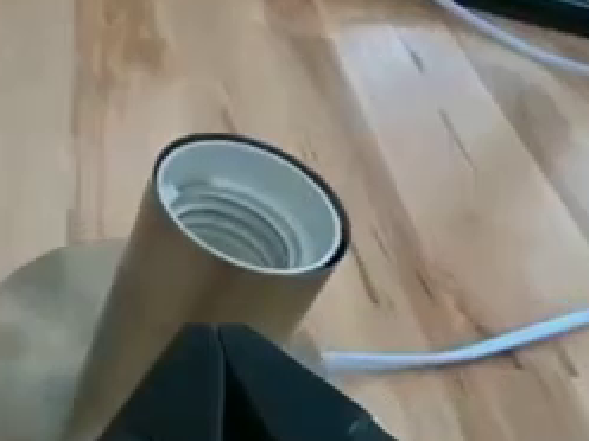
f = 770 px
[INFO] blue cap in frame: 0
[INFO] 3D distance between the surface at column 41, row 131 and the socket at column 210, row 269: 14.5 cm
